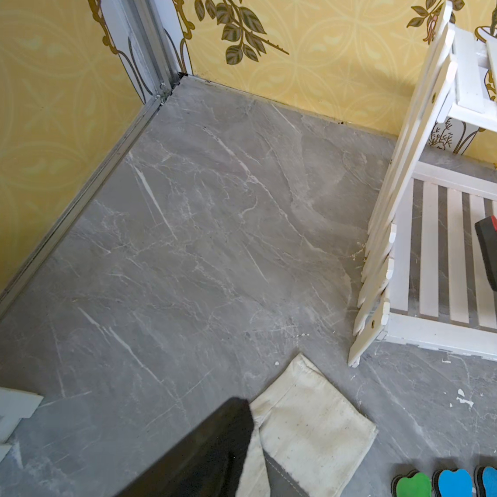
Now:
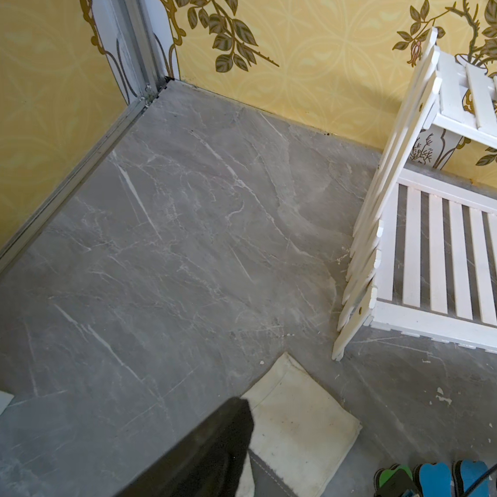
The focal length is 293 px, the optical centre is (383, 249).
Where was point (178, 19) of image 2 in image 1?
[186, 11]
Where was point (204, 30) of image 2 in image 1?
[212, 21]
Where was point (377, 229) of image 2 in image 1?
[389, 234]
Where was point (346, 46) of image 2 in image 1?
[357, 27]
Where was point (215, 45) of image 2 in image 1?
[224, 36]
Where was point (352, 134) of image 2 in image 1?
[367, 122]
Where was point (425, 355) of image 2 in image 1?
[445, 355]
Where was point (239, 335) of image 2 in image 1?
[254, 335]
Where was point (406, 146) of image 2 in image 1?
[419, 140]
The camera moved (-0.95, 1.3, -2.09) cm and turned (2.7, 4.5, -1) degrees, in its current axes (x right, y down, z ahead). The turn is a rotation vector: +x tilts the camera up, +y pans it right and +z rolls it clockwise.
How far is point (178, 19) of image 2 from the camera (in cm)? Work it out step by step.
In image 1: (186, 11)
Lens distortion: small, but non-square pixels can throw off triangulation
Depth by eye ≈ 47.5 cm
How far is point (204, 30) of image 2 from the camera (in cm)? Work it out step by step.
In image 1: (212, 21)
Lens distortion: small, but non-square pixels can throw off triangulation
Depth by eye ≈ 48.7 cm
